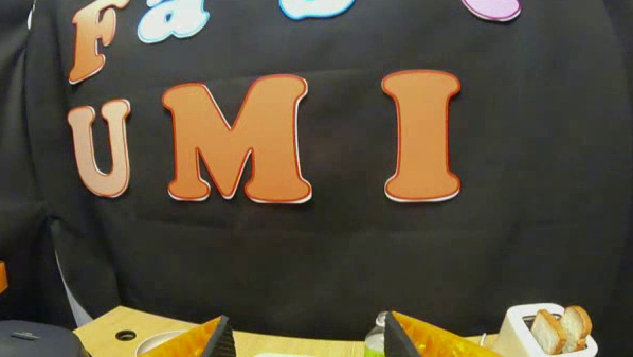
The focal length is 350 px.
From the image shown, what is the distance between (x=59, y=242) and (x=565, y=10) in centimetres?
175.3

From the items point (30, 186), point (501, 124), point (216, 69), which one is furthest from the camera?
point (30, 186)

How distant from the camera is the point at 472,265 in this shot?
683 mm

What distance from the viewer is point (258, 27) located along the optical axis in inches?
28.43

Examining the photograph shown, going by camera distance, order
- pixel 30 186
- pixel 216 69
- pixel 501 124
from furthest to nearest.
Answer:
pixel 30 186 → pixel 216 69 → pixel 501 124

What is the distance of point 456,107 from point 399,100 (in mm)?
126

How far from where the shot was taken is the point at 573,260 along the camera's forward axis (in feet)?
2.05

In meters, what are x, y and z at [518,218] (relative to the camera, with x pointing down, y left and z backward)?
(0.103, -0.449, -0.656)

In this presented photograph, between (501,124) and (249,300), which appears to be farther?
(249,300)

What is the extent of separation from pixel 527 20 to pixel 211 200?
92.6cm

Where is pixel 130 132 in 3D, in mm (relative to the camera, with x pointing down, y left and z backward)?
(-137, 498, -809)

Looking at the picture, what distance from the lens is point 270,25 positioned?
0.72 meters

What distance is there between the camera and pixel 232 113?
0.75m

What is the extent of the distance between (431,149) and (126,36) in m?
0.89

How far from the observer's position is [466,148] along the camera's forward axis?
0.67 m

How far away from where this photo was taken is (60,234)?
0.92 metres

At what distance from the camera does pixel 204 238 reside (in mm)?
795

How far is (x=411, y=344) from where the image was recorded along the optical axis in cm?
11.5

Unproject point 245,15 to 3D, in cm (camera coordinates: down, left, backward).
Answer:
(-44.8, 16.9, -72.4)

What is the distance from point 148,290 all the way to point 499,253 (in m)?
0.93

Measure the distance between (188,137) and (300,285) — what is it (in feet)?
1.57

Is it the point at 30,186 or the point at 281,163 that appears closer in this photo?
the point at 281,163

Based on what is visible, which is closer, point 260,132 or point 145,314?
point 260,132
